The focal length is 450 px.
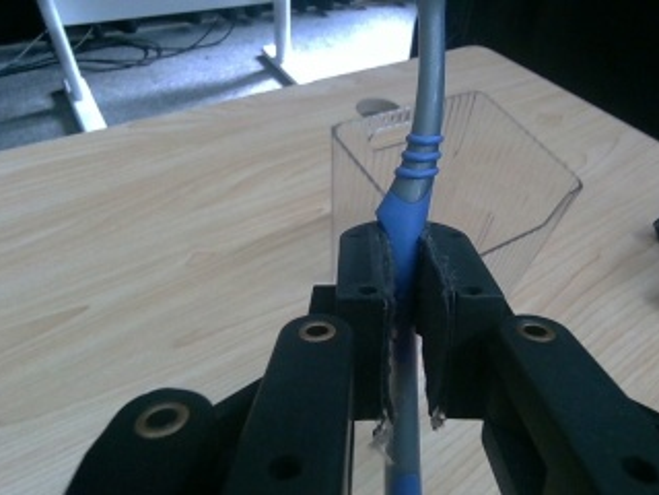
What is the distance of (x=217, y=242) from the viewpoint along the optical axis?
1.072ft

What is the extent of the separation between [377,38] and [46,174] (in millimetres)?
2027

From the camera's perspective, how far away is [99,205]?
0.346 m

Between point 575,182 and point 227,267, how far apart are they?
223 mm

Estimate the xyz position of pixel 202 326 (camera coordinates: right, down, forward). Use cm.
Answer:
(-7.7, 4.8, 27.8)

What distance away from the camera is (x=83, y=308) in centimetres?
28.1

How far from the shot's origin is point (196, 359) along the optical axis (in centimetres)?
26.1

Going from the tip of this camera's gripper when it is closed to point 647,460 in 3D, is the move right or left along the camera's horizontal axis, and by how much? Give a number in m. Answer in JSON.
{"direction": "right", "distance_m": 0.018}

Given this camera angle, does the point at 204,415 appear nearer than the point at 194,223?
Yes

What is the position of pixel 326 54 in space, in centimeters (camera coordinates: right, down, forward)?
(-1.1, -83.7, 193.5)

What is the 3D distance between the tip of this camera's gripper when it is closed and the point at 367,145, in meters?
0.153

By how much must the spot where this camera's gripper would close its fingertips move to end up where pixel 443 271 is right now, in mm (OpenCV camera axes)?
(5, -2, -26)

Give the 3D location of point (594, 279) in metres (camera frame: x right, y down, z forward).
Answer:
(0.201, 0.024, 0.325)

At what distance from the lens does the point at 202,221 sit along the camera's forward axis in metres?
0.340

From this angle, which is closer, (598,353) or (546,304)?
(598,353)

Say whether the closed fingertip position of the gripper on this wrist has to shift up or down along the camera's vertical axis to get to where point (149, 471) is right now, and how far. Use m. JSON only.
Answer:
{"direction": "down", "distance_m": 0.019}

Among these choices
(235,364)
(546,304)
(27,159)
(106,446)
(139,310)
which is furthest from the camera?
(27,159)

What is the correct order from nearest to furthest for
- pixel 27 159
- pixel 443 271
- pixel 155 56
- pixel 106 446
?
1. pixel 106 446
2. pixel 443 271
3. pixel 27 159
4. pixel 155 56

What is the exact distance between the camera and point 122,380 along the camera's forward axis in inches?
9.86

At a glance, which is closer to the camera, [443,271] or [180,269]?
[443,271]

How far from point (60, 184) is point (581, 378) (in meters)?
0.392

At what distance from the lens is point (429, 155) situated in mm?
97

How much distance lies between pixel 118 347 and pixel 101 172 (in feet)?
0.568

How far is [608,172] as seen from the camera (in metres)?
0.427

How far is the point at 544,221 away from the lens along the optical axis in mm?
232

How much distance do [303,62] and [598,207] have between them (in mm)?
1683

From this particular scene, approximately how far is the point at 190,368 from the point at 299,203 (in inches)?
6.21
